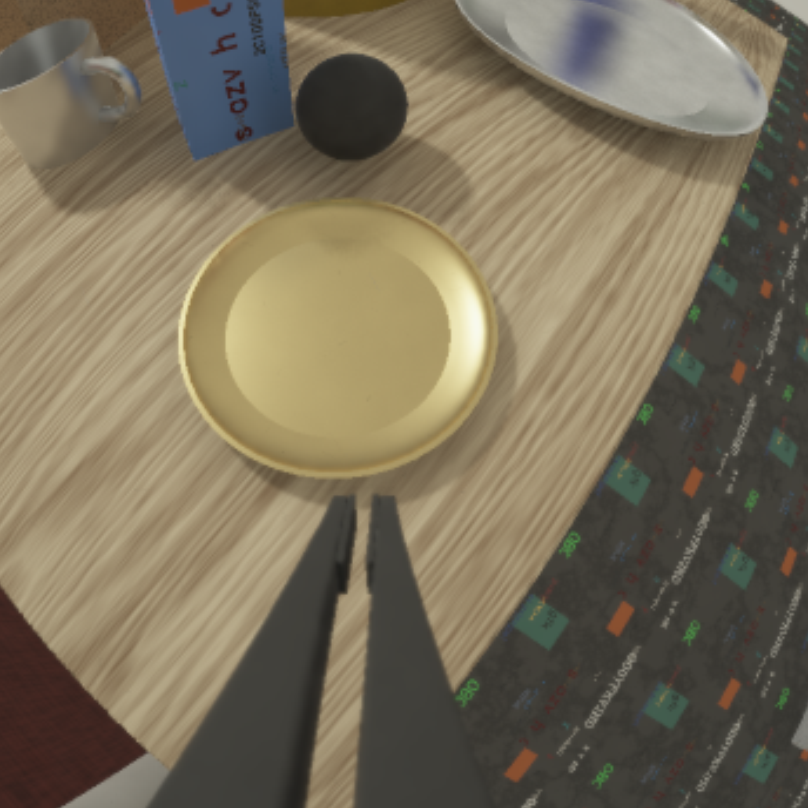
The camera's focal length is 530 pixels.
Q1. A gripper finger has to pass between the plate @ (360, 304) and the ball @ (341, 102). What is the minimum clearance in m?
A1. 0.023 metres

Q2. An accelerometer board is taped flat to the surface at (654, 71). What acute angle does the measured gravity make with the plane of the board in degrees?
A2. 90°

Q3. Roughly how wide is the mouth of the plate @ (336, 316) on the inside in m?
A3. 0.128 metres

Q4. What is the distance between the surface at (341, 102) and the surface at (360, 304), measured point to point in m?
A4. 0.094 metres

